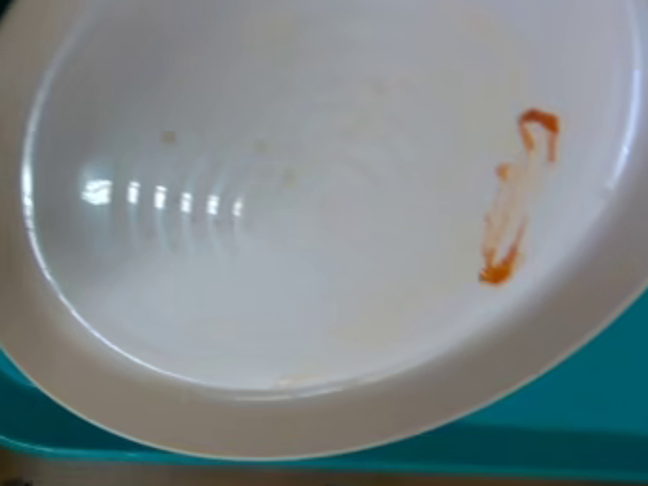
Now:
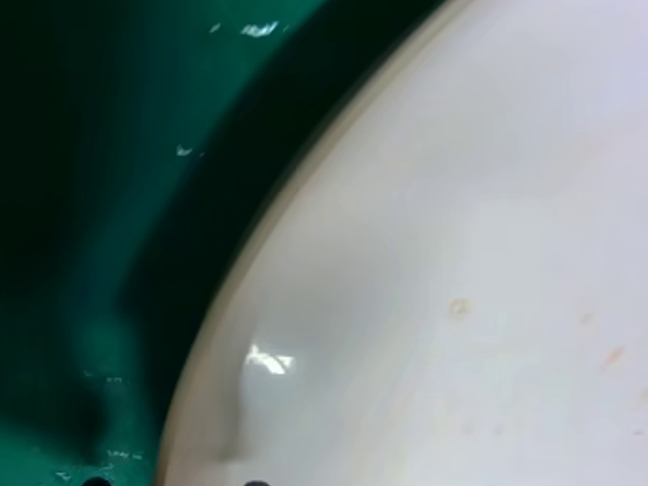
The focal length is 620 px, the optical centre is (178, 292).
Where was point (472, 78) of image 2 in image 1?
out of view
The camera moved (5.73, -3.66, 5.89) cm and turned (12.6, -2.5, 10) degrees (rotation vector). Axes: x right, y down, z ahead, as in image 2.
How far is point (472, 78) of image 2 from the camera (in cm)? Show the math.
Same point in image 1: out of view, so can't triangulate
Estimated depth ≈ 9.7 cm
